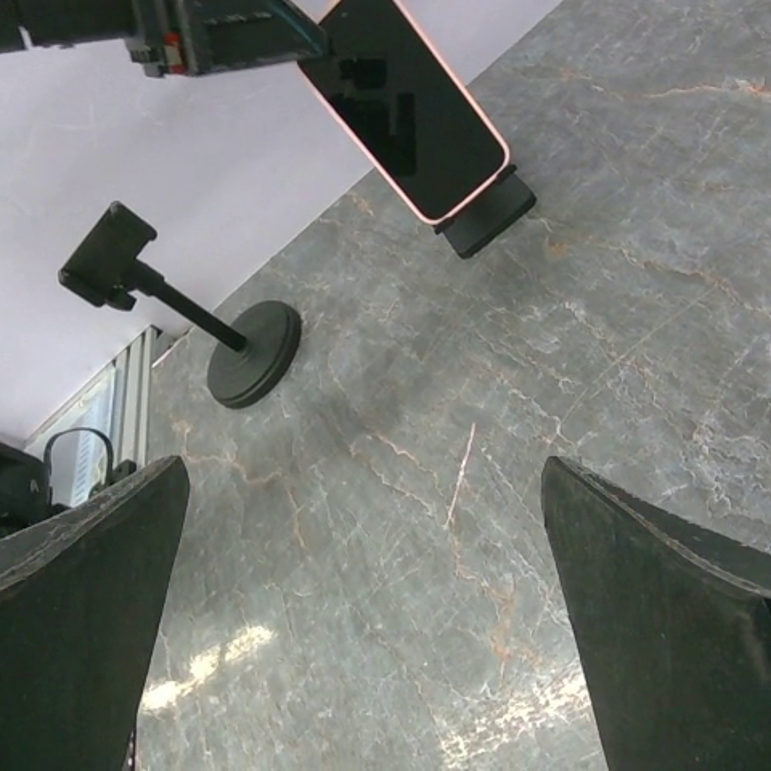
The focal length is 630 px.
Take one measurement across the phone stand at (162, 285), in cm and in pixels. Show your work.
Physical size ≈ 19.0 cm
Edge pixels: (91, 231), (282, 375)
Apparent size = √((282 − 91)² + (375 − 231)²) = 239 px
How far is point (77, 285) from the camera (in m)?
0.460
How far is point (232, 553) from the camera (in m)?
0.487
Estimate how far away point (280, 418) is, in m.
0.532
